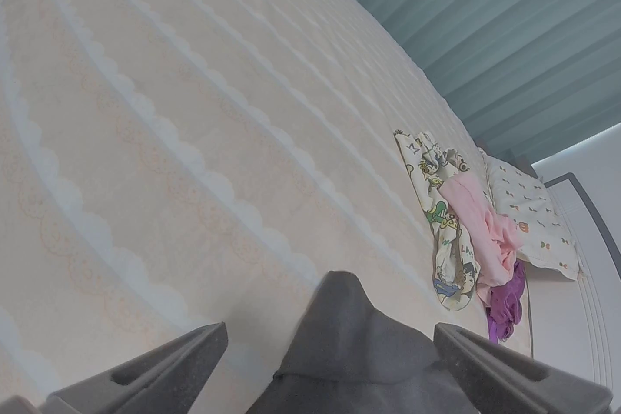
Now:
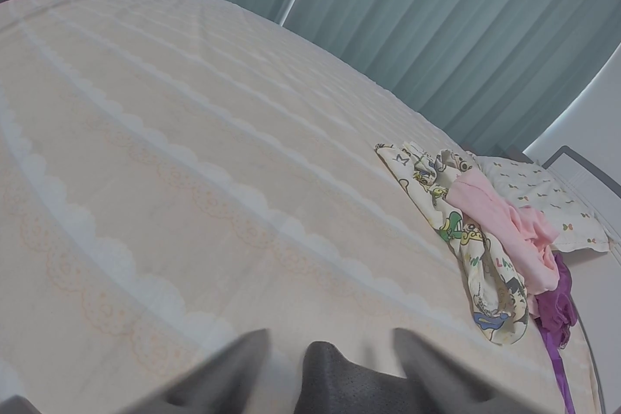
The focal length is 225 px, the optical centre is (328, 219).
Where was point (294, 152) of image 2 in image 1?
[334, 127]
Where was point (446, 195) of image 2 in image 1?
[440, 186]
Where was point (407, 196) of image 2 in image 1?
[410, 179]
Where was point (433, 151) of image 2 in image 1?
[443, 143]
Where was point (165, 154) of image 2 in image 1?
[246, 114]
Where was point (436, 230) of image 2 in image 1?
[424, 211]
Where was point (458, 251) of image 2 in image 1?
[436, 232]
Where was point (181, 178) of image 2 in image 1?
[259, 135]
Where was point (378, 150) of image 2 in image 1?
[396, 136]
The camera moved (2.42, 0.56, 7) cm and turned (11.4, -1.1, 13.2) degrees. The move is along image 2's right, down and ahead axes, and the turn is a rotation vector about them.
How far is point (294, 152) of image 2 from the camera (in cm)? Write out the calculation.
In image 1: (334, 127)
Lens distortion: small
With the camera's turn undone = (334, 127) rotated by (-11.4, 1.1, -13.2) degrees = (323, 176)
Disparity in x = 323 - 294 = 29 px
Pixels from centre = 323 - 328 = -5 px
Depth = (focal length * move right - pixels from centre * move ahead) / disparity = (225 * 2.42 - (-5) * 7) / 29 = (544.5 - (-35)) / 29 = 579.5 / 29 = 20.0 cm
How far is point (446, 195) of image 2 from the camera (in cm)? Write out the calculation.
In image 1: (440, 186)
Lens distortion: too large to triangulate
Estimated depth ~ 27.4 cm
